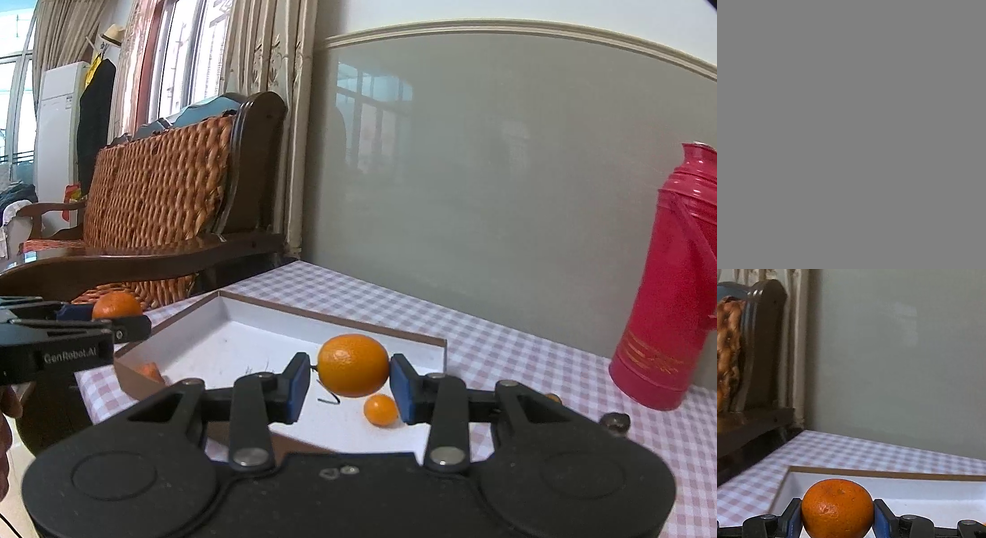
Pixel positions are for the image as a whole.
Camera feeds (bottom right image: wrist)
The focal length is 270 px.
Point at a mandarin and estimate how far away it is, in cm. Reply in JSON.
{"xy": [837, 512], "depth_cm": 12.7}
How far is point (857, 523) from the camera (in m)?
0.128
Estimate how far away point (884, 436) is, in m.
0.692
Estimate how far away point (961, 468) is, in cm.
52.4
